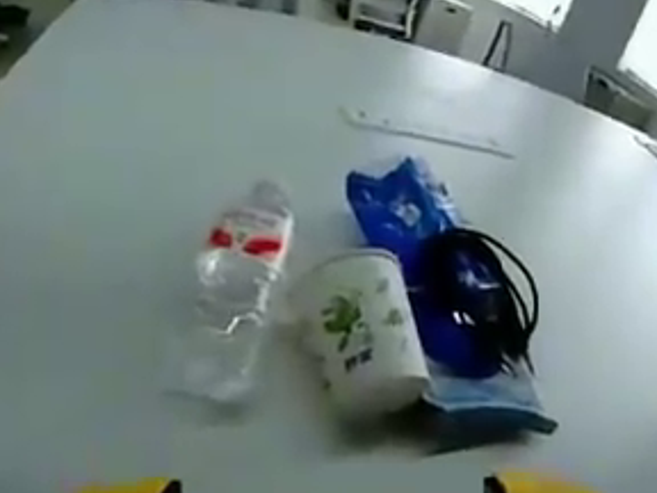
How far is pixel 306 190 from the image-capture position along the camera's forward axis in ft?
1.46

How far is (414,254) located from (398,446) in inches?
5.87

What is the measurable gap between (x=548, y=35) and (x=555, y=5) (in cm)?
30.4

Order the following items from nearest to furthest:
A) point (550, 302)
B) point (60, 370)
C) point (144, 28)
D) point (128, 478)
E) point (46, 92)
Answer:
point (128, 478), point (60, 370), point (550, 302), point (46, 92), point (144, 28)

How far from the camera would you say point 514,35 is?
11.066 ft

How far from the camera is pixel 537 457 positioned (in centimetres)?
27.3

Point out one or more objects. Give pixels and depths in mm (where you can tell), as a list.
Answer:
- clear plastic bottle (238,277)
- coiled dark cable (475,291)
- white table (115,117): 456 mm
- paper cup (361,329): 249 mm
- long white strip (430,133): 663 mm
- blue packet (411,213): 393 mm

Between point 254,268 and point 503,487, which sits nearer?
point 503,487

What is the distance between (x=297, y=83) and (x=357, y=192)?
13.31 inches

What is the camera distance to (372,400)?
0.804 ft

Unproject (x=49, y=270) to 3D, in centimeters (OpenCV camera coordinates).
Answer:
(-18.4, 1.4, 27.9)

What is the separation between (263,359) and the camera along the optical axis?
28.0cm

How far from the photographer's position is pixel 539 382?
0.33 metres

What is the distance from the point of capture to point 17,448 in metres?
0.18

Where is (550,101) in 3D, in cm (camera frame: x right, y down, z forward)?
(63.0, -42.0, 122.9)

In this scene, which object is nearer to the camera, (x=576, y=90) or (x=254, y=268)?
(x=254, y=268)

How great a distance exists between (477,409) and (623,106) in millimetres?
2584

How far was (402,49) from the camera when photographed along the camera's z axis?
1097 millimetres
